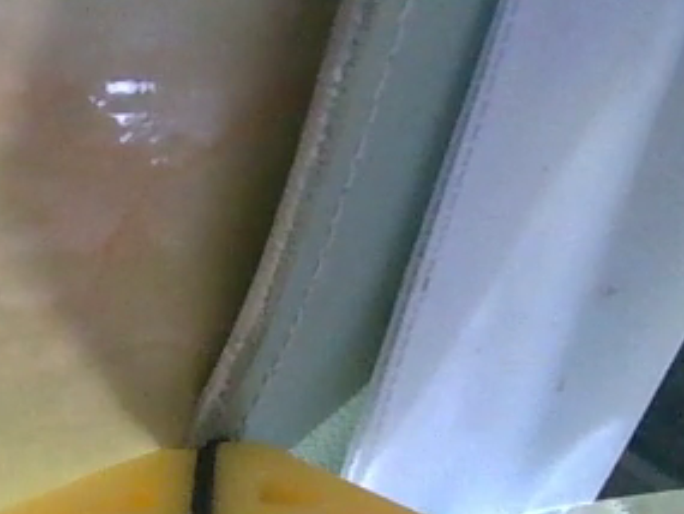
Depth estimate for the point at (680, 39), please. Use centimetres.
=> Estimated at 9.3 cm.
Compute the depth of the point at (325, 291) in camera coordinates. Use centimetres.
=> About 8.4 cm from the camera.
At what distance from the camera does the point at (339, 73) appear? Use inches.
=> Somewhere near 2.8 in.
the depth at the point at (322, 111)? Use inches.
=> Estimated at 2.9 in.
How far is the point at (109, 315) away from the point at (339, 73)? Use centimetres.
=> My estimate is 2.7 cm.
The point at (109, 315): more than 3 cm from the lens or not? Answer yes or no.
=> yes
